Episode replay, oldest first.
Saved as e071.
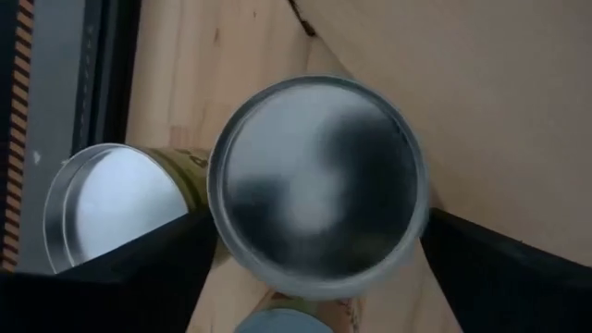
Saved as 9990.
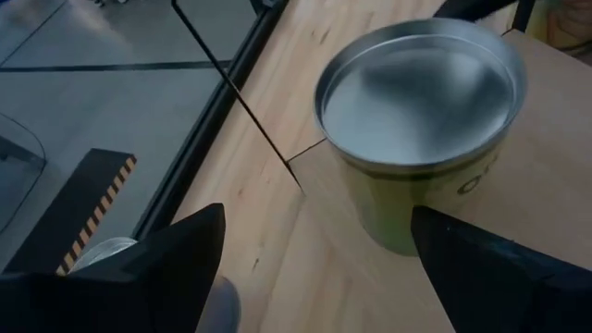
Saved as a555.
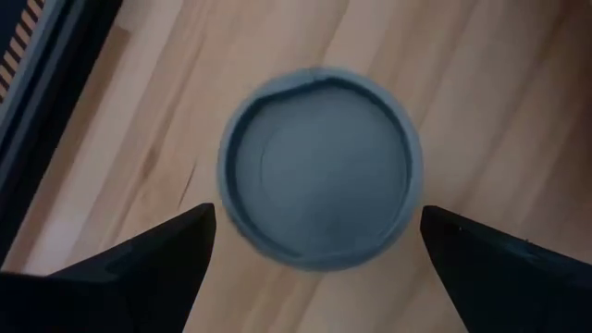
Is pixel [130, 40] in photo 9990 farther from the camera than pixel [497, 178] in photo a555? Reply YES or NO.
YES.

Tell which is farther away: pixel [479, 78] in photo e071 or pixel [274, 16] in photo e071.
Pixel [274, 16] in photo e071.

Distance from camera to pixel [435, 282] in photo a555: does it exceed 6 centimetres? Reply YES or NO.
YES.

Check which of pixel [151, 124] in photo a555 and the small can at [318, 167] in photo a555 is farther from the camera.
Pixel [151, 124] in photo a555.

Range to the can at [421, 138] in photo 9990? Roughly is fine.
10 centimetres.

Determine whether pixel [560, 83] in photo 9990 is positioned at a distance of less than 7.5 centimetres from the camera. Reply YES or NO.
NO.

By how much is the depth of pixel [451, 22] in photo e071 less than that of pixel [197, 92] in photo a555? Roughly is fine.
4 centimetres.

